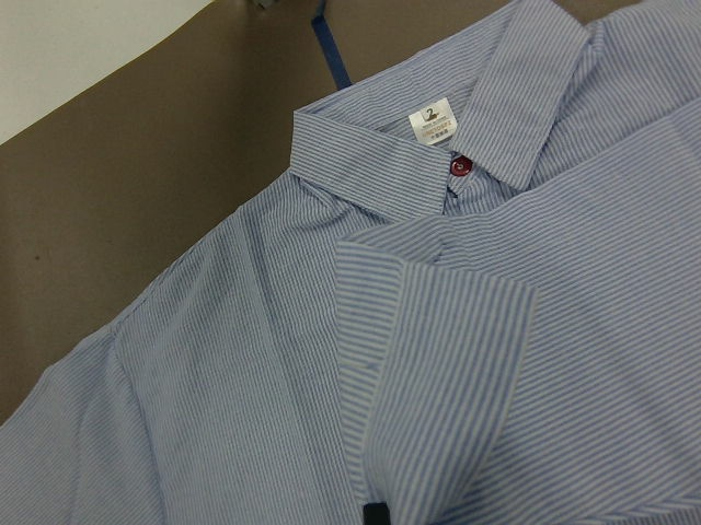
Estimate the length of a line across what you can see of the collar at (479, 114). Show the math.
Real span ~ 15.9 cm
Edges: (329, 191), (574, 66)
Span in the image = sqrt((574 - 329)**2 + (191 - 66)**2) = 275 px
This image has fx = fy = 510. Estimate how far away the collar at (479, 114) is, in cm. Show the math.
Depth = focal length * real span / span in the image = 510 * 15.9 / 275 = 29.5 cm
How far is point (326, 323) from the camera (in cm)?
31.4
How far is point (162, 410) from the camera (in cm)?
34.2
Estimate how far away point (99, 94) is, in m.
0.410
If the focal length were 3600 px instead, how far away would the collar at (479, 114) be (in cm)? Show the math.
Depth = focal length * real span / span in the image = 3600 * 15.9 / 275 = 208.1 cm
